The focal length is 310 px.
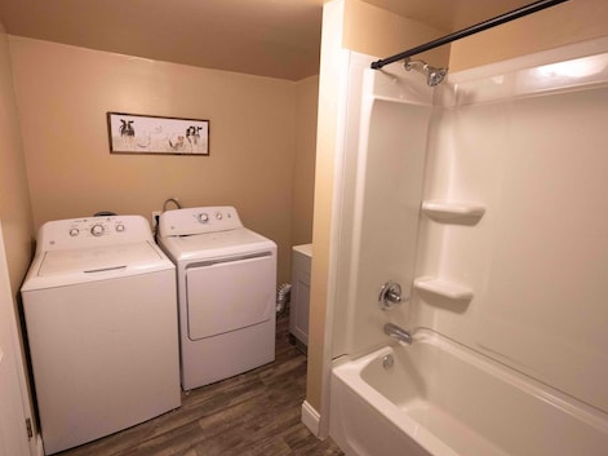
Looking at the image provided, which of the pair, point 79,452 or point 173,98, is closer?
point 79,452

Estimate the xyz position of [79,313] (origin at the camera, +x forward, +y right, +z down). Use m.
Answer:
(1.37, -1.10, 0.42)

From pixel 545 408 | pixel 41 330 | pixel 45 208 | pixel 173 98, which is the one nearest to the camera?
pixel 41 330

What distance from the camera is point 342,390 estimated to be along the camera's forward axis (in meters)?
1.61

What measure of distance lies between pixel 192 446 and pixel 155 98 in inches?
89.6

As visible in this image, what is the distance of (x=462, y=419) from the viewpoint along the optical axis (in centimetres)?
186

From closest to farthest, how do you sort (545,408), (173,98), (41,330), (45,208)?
1. (41,330)
2. (545,408)
3. (45,208)
4. (173,98)

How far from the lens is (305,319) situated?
7.86 ft

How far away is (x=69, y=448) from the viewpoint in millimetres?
1460

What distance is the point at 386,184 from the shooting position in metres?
1.66

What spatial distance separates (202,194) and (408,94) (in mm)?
1706

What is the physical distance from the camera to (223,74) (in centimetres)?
246

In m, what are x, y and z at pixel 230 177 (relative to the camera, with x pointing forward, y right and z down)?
(2.67, -0.68, -0.45)

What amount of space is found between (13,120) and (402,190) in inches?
88.1

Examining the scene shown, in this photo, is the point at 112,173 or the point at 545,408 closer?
the point at 545,408

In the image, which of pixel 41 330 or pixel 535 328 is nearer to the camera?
pixel 41 330

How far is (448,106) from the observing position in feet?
5.98

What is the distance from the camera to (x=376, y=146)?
155cm

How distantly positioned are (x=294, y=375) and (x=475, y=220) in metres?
1.52

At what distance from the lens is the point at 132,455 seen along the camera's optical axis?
1.48m

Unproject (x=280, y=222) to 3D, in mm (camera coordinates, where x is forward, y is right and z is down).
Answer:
(3110, -263, -54)

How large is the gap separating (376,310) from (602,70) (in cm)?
139

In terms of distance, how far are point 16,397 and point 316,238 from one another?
1450 millimetres
